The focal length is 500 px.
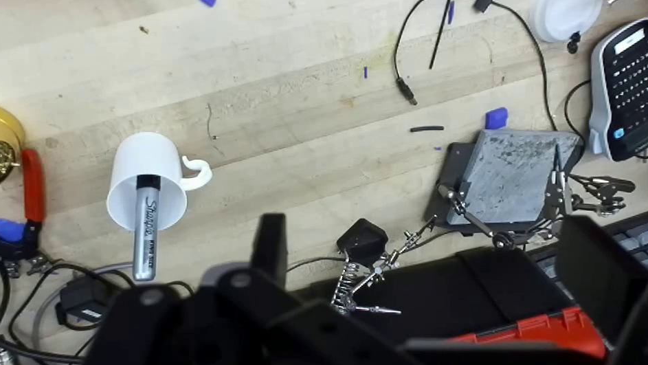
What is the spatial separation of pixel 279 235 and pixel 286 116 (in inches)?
17.36

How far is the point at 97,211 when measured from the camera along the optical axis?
0.575m

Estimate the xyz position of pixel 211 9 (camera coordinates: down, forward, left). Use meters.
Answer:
(-0.164, 0.480, 0.107)

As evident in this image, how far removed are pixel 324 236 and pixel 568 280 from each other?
0.550m

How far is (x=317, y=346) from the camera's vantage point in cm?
8.7

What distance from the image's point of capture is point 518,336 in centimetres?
64.3

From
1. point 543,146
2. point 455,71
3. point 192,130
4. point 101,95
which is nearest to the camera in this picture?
point 101,95

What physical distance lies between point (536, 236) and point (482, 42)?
1.247ft

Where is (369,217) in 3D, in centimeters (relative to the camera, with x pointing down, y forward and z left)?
(4.9, 70.0, -6.3)

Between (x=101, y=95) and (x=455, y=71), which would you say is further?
(x=455, y=71)

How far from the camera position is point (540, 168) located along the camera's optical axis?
698mm

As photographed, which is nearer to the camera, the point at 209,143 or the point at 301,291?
the point at 209,143

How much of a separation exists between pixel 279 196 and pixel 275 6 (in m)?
0.237

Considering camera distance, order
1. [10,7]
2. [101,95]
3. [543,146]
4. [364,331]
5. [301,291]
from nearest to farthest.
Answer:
[364,331], [10,7], [101,95], [543,146], [301,291]

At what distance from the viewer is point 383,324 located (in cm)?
66.2

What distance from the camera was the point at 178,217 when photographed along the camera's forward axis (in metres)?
0.509

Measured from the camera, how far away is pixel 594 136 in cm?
69.0

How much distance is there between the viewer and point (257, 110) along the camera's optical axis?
1.821ft

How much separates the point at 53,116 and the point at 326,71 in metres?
0.279

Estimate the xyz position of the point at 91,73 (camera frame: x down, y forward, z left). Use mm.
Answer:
(-104, 484, 222)

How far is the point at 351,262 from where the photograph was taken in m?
0.685

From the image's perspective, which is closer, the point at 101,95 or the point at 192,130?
the point at 101,95

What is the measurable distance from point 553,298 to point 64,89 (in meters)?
0.654
